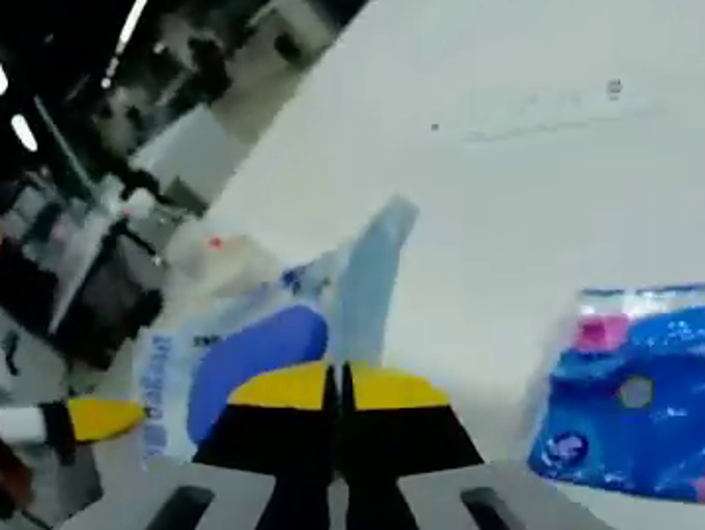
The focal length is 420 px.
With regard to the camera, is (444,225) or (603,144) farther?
(444,225)

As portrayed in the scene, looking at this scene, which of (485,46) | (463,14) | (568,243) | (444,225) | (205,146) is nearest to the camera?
(568,243)

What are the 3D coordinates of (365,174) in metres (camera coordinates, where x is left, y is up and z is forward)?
(-0.015, 0.103, 0.468)

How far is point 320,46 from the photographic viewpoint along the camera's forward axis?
3996mm

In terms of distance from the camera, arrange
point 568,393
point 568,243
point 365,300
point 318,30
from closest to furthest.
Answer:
1. point 365,300
2. point 568,393
3. point 568,243
4. point 318,30

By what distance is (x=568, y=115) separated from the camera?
299 millimetres

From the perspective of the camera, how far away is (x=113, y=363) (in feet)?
2.212

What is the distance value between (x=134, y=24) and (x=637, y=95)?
16.204 feet

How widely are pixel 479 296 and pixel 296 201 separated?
0.334m

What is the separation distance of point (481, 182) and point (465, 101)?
0.131m

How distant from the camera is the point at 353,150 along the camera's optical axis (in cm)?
52.1

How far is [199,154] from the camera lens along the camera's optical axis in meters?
1.979

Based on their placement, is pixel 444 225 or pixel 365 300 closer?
pixel 365 300

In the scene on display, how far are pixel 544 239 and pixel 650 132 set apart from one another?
0.370 ft

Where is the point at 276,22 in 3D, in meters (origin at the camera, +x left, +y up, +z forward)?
(0.801, 2.552, 3.850)

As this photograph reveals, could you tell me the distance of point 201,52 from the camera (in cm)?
409.0

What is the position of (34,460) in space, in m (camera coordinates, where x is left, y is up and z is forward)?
(0.185, -0.134, 0.179)

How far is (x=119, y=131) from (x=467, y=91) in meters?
4.926

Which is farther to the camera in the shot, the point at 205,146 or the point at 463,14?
the point at 205,146

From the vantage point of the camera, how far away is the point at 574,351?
18.2 centimetres

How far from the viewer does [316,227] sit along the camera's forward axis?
47.6 centimetres

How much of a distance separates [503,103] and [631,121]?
0.144m

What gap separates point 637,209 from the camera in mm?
219
